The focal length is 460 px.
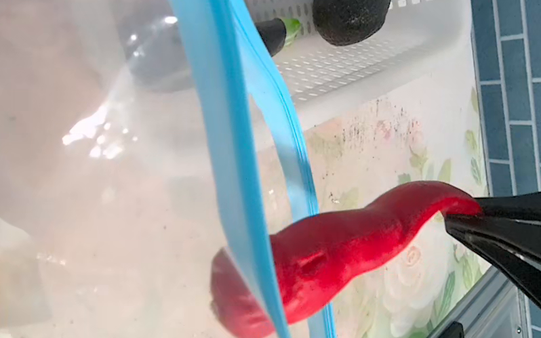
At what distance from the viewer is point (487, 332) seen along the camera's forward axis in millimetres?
698

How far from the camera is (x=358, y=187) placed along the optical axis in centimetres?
48.3

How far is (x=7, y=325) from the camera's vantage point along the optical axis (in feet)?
0.942

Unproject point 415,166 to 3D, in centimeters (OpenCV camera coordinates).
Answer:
(17.8, -0.4, 55.1)

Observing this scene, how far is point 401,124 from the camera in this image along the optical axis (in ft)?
1.730

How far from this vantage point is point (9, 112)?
10.63 inches

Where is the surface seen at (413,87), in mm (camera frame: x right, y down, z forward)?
(176, -94, 541)

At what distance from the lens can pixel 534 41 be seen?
24.89 inches

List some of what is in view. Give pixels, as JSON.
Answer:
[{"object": "zipper", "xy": [227, 99]}]

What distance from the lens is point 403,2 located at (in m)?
0.417

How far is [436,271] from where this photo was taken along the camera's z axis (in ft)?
1.965

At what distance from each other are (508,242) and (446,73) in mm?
424

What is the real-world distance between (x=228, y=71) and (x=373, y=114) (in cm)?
41.3
